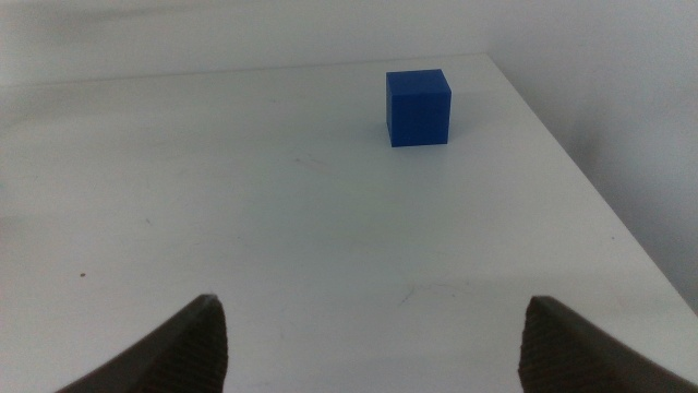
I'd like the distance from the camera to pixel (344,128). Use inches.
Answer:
It's about 19.1 in away.
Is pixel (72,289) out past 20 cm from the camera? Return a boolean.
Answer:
True
